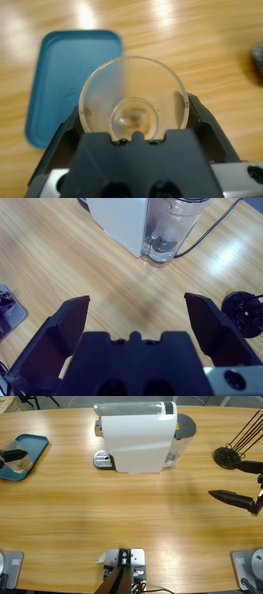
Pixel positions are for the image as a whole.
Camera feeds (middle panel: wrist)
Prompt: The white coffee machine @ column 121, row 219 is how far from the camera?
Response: Roughly 24.1 centimetres.

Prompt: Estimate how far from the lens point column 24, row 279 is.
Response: It's roughly 28.4 centimetres from the lens.

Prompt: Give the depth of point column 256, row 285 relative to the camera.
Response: Close to 31.2 centimetres.

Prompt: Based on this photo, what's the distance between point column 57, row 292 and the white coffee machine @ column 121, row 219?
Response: Just about 21.1 centimetres.

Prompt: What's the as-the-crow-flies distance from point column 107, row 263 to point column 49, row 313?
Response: They're about 17.5 centimetres apart.

